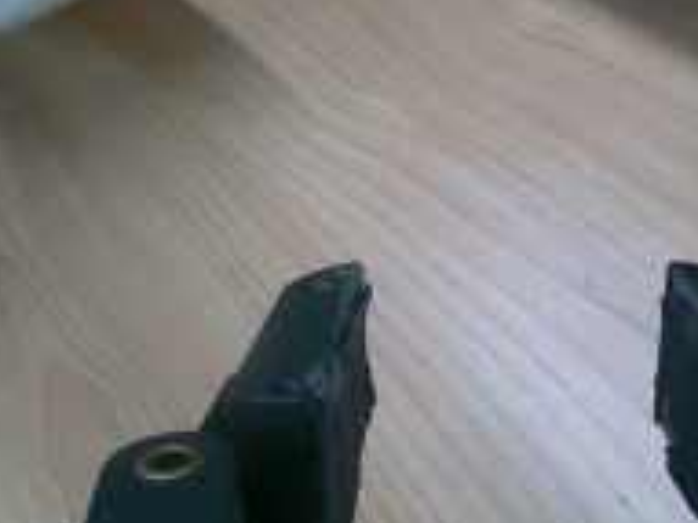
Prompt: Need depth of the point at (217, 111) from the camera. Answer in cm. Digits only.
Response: 28.5

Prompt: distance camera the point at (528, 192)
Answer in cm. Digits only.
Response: 21.5

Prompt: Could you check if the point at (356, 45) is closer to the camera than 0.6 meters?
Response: yes

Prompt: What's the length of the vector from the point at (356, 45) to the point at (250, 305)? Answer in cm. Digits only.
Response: 10.4

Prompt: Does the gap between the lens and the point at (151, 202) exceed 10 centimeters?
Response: yes

